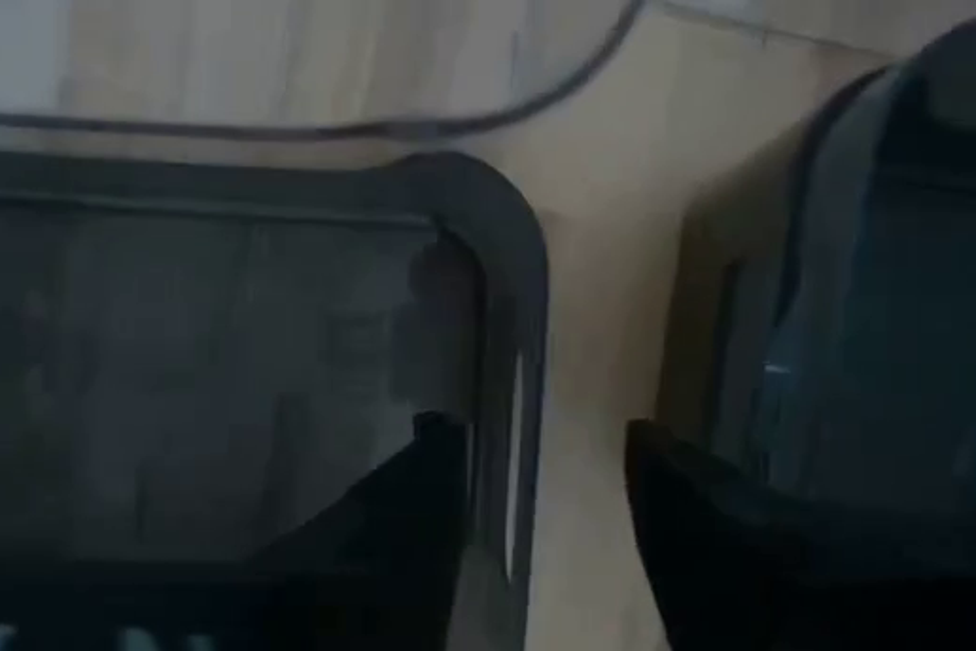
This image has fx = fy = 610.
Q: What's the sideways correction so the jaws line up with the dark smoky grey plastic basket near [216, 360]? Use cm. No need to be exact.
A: 8 left
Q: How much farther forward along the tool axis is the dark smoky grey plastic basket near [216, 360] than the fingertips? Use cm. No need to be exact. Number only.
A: 5
